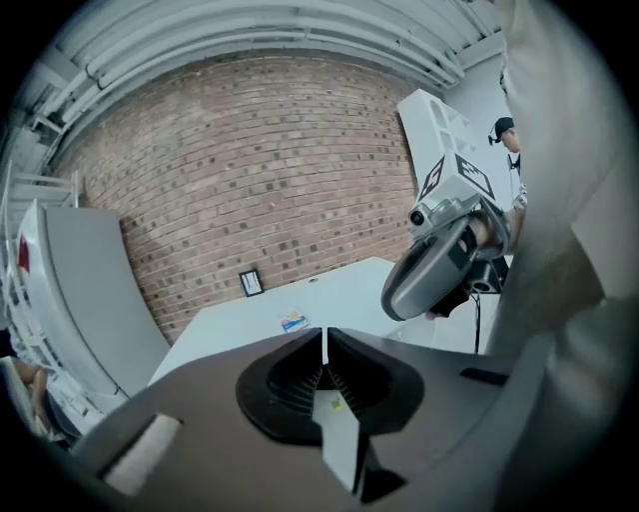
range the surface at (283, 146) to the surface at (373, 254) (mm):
951
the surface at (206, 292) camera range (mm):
784
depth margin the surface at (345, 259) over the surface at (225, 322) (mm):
416
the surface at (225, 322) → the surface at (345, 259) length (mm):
807
